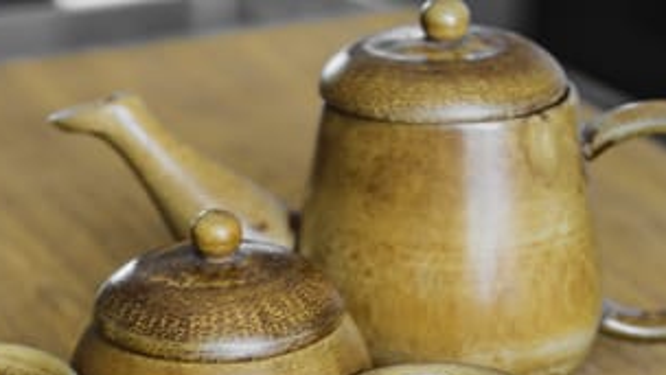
[INFO] the teapot spout depth: 93.1 cm
